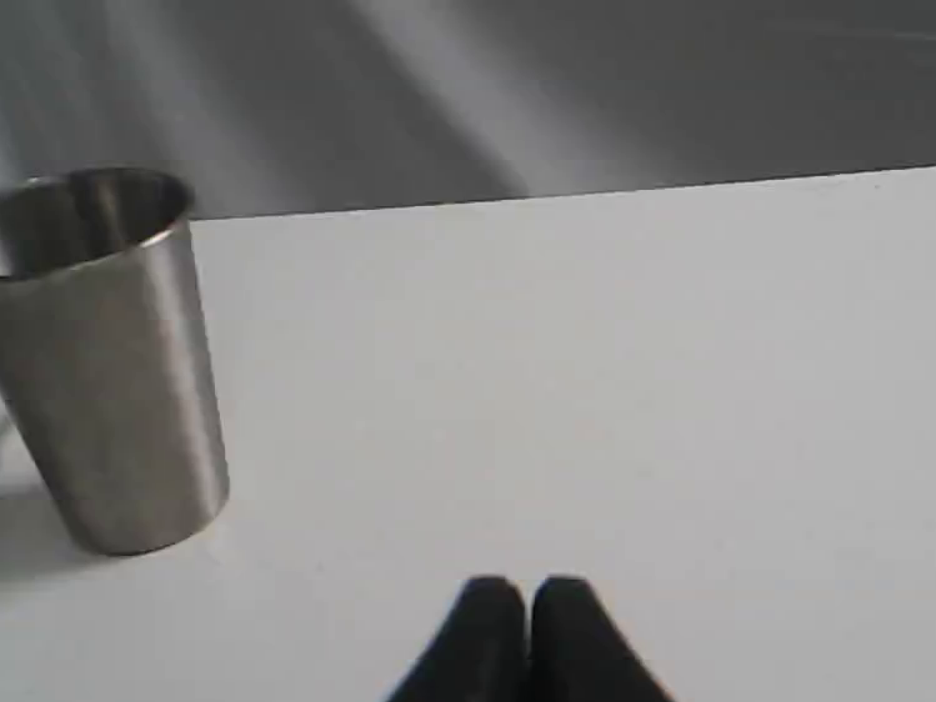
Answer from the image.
| object width the cup | 7 cm |
| the cup longest dimension | 14 cm |
